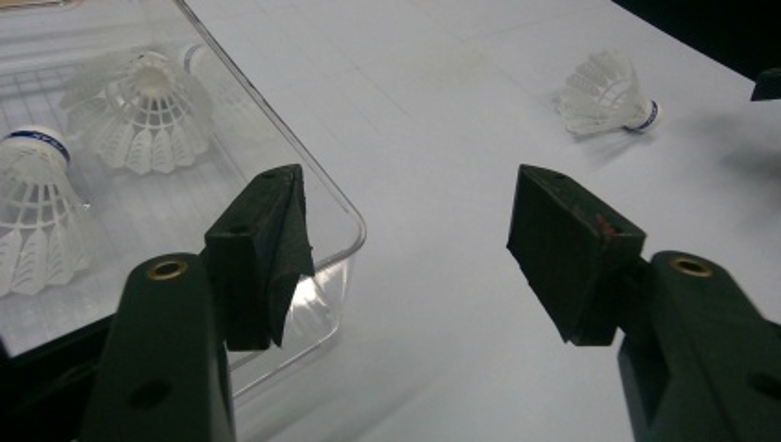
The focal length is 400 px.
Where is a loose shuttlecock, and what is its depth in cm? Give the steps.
Location: (608, 94)
Endpoints: (581, 64), (617, 130)
Span in the image = sqrt((617 - 581)^2 + (130 - 64)^2) = 75 px
True span ≈ 6.1 cm
Distance from the camera = focal length * true span / span in the image = 400 * 6.1 / 75 = 32.5 cm
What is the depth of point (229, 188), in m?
0.218
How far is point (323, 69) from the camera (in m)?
0.306
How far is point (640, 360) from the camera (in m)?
0.072
